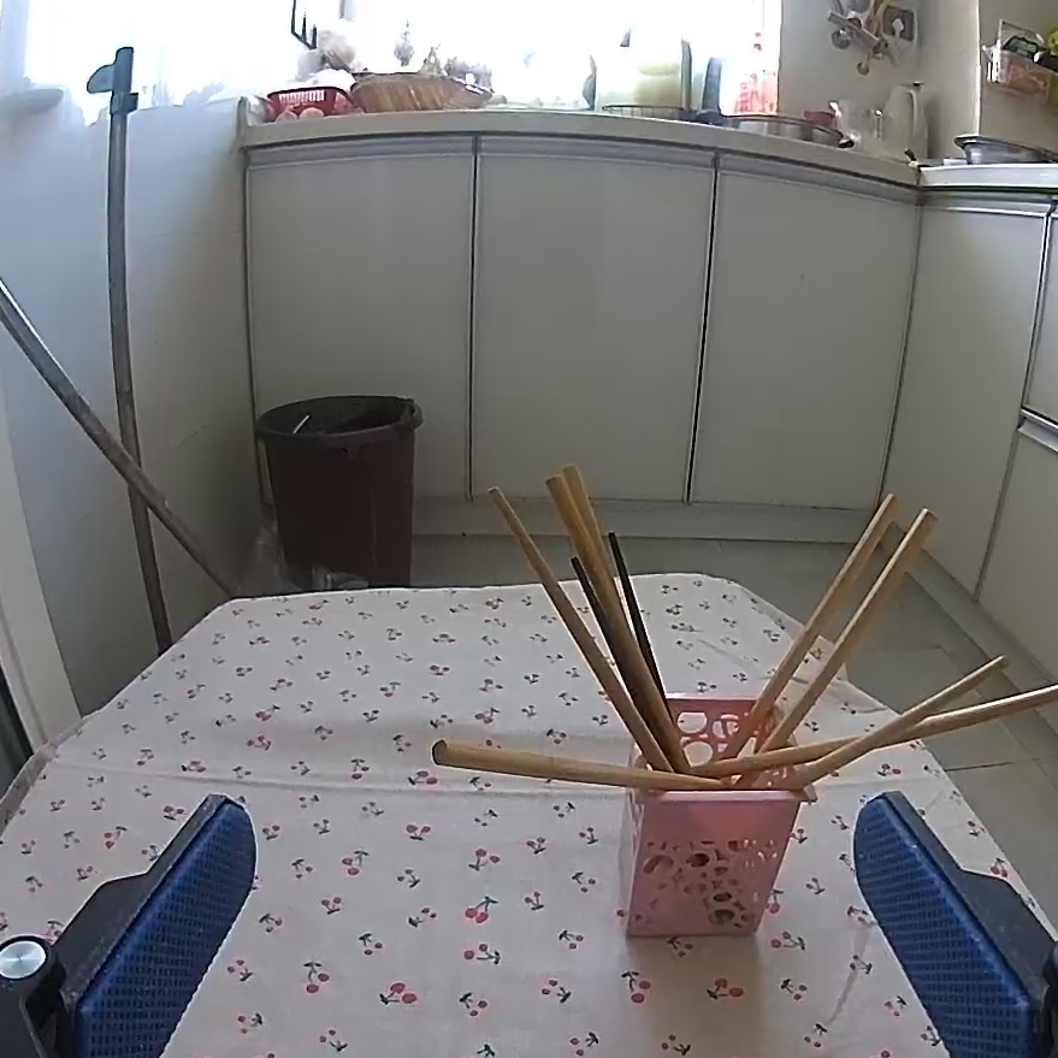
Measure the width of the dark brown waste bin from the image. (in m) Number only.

0.216

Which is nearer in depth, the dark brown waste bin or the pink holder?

pink holder

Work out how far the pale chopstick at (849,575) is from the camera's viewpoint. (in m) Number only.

0.338

